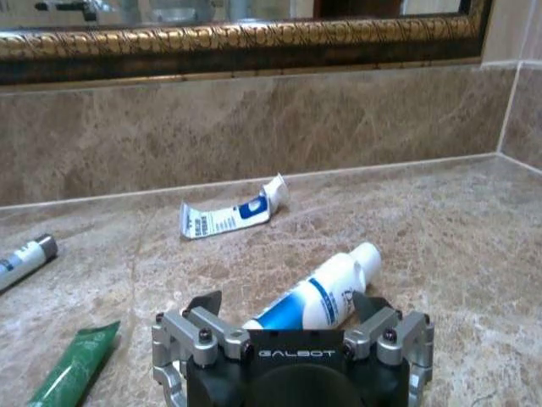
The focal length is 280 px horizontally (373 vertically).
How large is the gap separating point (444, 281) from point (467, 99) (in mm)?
330

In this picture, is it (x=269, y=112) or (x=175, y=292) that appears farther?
(x=269, y=112)

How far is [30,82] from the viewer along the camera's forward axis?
0.37 metres

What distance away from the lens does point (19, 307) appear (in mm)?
260

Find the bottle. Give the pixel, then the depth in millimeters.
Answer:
(316, 295), 208 millimeters

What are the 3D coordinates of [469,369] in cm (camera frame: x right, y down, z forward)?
(14.4, 8.8, 20.2)

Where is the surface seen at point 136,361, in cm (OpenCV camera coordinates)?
(-10.7, 8.8, 21.4)

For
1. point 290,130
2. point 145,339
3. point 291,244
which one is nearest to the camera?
point 145,339

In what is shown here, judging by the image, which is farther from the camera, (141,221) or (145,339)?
(141,221)

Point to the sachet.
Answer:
(230, 216)

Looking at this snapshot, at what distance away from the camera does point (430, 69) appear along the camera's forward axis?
45.1cm

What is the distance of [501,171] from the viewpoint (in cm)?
45.8

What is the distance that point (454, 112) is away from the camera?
1.572 feet

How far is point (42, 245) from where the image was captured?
303 millimetres

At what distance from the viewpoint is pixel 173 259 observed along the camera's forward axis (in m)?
0.31

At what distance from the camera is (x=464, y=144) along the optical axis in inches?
19.71

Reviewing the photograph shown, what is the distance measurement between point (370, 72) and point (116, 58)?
37.5 centimetres

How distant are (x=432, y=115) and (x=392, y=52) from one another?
11.6cm

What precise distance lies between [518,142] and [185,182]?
57.4 cm
